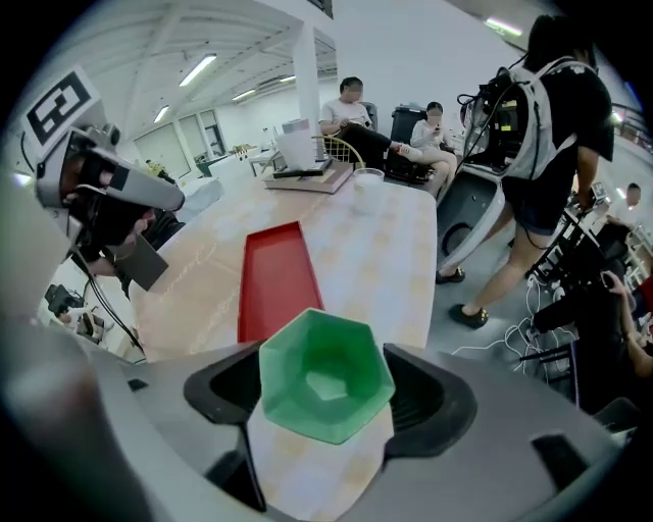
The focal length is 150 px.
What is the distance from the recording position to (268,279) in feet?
0.69

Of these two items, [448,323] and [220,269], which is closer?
[220,269]

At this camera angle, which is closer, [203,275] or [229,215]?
[203,275]

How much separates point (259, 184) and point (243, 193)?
0.07 meters

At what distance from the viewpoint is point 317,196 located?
1.195 feet

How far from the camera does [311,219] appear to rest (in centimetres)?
30.0

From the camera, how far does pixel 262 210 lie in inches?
13.73

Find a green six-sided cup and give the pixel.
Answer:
(327, 378)

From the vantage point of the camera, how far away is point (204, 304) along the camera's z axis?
0.638ft

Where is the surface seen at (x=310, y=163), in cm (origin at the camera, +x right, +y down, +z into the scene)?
(-4.5, -27.9, 37.6)

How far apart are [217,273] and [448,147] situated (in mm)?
2363

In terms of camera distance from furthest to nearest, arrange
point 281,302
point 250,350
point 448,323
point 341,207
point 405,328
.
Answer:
point 448,323, point 341,207, point 281,302, point 405,328, point 250,350

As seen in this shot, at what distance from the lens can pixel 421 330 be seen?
0.15m

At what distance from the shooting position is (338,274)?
209 mm

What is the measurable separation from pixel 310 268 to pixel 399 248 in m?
0.14

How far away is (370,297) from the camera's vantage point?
0.18 meters

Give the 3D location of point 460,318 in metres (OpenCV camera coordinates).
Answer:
(0.823, 0.328, 0.746)

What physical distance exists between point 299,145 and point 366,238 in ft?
1.00

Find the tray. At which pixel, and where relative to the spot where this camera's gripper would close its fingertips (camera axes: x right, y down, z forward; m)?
[273, 280], offset (-0.067, -0.031, 0.102)
